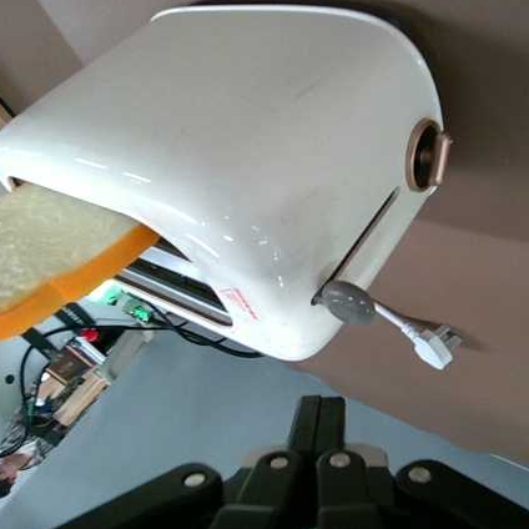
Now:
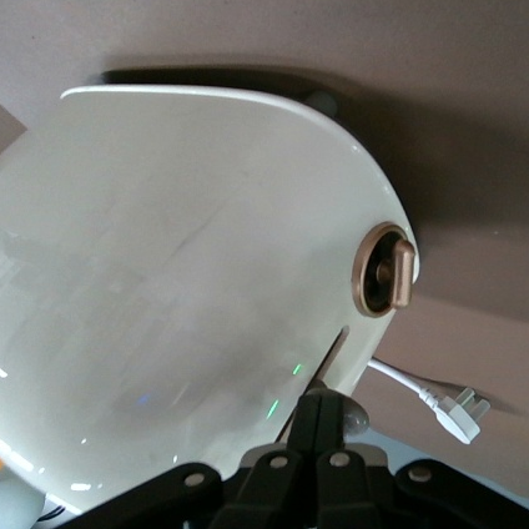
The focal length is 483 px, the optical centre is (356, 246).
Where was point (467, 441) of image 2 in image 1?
[440, 366]
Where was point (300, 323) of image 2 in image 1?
[381, 182]
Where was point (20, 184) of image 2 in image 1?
[152, 66]
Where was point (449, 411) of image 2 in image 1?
[428, 340]
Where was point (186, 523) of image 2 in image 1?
on the gripper
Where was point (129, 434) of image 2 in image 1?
[276, 223]
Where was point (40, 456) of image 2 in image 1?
[215, 228]
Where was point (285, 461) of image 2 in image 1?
on the gripper
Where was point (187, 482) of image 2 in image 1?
on the gripper
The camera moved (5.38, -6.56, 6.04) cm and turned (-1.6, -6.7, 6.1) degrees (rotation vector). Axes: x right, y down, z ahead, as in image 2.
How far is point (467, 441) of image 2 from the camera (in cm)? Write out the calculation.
Same point in image 1: (440, 366)
Lens distortion: small
Corrected for the turn = (440, 366) rotated by (1.6, 6.7, -6.1) degrees = (511, 342)
Shift in y = 342 - 441 = -99 px
Pixels from centre = 342 - 246 = 96 px
Depth = (focal length * move down - pixels from centre * move ahead) / shift = (483 * (-6.56) - 96 * 6.04) / (-99) = (-3168.48 - 579.84) / (-99) = -3748.32 / (-99) = 37.9 cm
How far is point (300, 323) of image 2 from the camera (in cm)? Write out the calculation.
Same point in image 1: (381, 182)
Lens distortion: small
Corrected for the turn = (381, 182) rotated by (1.6, 6.7, -6.1) degrees = (431, 162)
Shift in y = 162 - 323 = -161 px
Pixels from centre = 162 - 246 = -84 px
Depth = (focal length * move down - pixels from centre * move ahead) / shift = (483 * (-6.56) - (-84) * 6.04) / (-161) = (-3168.48 - (-507.36)) / (-161) = -2661.12 / (-161) = 16.5 cm
